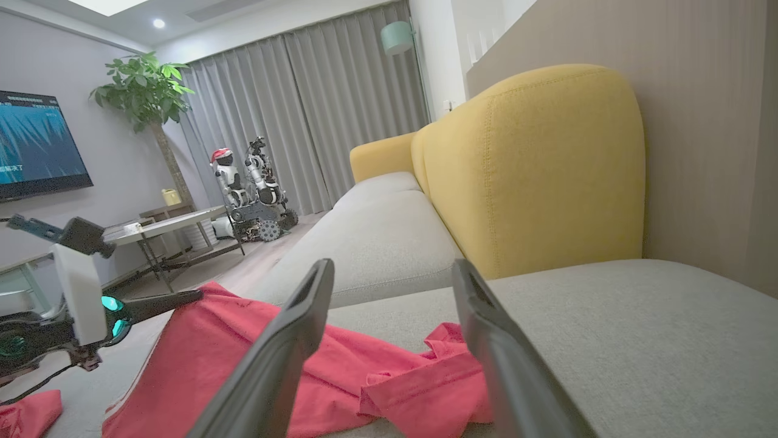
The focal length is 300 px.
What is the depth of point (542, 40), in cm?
80.8
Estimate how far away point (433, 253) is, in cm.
71.4
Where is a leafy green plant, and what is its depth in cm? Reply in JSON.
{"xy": [143, 92], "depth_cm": 269.5}
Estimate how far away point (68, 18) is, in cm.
232.5
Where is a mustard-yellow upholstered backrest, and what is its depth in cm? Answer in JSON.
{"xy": [529, 164], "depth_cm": 51.5}
